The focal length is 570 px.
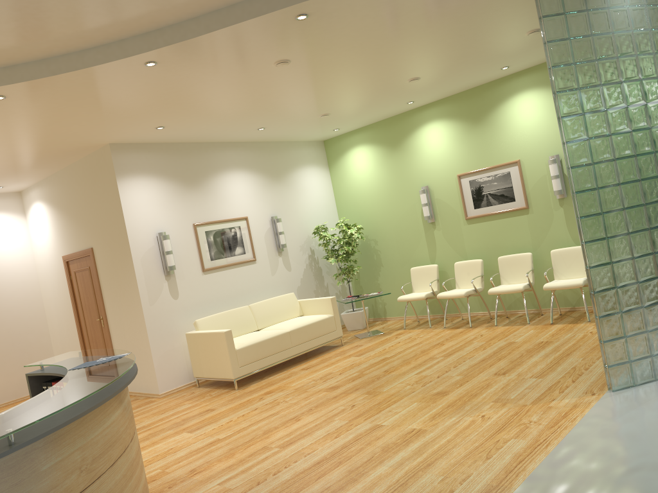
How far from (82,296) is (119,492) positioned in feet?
20.5

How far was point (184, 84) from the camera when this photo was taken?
551 cm

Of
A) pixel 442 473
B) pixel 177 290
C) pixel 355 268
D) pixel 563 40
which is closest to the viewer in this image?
pixel 442 473

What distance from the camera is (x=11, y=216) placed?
934cm

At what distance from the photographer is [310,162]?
9.99 metres

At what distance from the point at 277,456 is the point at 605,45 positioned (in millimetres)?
4181

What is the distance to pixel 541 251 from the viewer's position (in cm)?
794

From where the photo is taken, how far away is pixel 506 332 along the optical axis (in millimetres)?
7274

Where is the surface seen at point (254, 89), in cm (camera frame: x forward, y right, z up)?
(616, -80, 170)

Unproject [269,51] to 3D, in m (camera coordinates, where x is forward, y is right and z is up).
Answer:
(5.06, -0.53, 1.73)

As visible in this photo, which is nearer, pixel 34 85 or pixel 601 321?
pixel 601 321

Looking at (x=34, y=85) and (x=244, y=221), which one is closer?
(x=34, y=85)

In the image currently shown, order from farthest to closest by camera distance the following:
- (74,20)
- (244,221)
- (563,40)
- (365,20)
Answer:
(244,221) > (365,20) > (563,40) > (74,20)

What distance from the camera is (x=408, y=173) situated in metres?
9.21

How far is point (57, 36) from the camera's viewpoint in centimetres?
427

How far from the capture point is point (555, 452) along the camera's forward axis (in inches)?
144

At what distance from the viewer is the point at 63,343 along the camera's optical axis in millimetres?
9215

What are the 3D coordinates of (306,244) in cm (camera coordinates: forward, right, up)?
(967, -38, 3)

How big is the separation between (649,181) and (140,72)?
4353 mm

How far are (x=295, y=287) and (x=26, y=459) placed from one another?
280 inches

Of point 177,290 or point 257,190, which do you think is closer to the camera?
point 177,290

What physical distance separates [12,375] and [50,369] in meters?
5.87

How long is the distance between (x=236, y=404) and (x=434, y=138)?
16.4 feet
